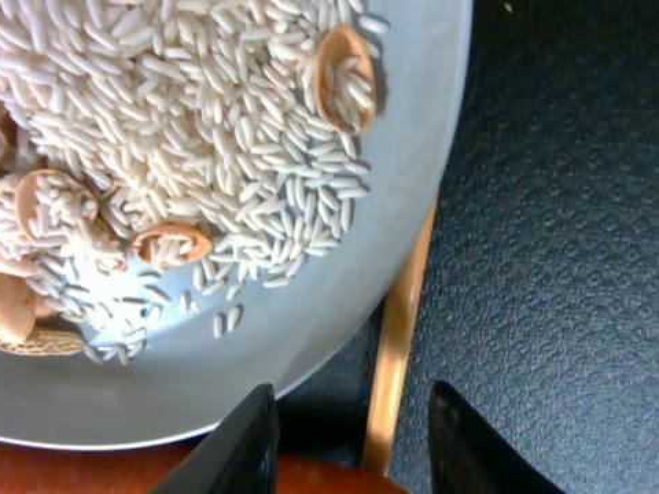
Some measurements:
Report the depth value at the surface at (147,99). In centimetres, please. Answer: 8.5cm
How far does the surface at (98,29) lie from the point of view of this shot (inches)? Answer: 3.1in
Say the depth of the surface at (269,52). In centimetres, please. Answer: 8.4cm
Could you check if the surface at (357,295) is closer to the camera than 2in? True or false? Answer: false
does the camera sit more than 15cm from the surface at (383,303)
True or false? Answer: false
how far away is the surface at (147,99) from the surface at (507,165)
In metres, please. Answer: 0.073m
